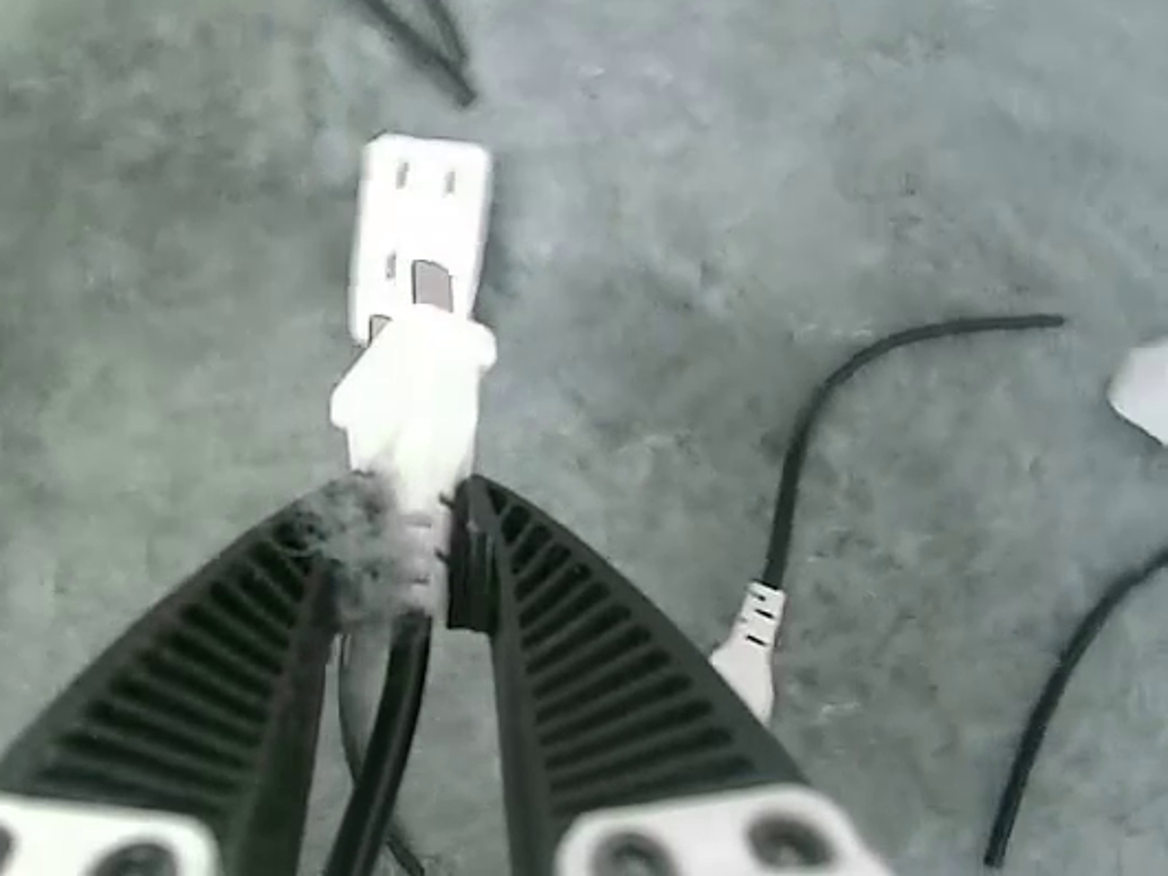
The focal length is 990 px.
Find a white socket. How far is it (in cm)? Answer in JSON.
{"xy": [423, 227], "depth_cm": 24.0}
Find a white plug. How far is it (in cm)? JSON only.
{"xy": [419, 392], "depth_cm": 13.7}
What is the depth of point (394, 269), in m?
0.24
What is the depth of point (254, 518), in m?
0.25
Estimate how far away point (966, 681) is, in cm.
27.3
